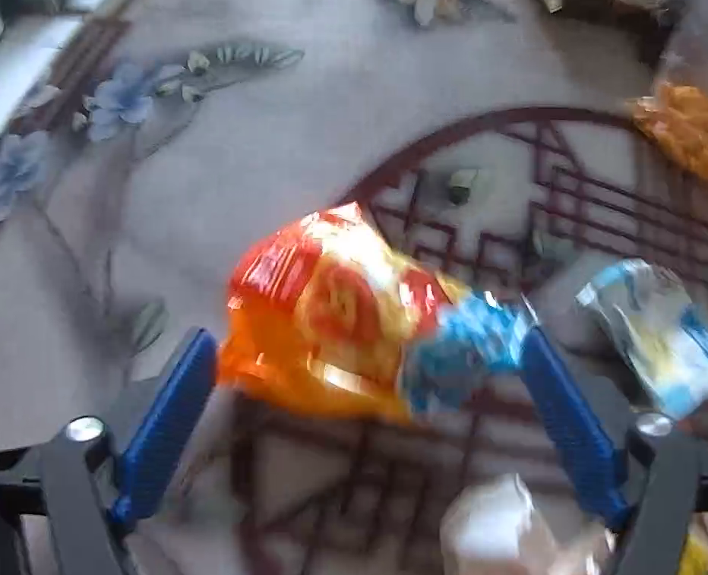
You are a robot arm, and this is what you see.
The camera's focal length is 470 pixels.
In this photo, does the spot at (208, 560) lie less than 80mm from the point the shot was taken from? No
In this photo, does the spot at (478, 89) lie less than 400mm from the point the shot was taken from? Yes
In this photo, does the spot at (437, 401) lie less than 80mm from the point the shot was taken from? No
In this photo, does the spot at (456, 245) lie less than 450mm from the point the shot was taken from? Yes
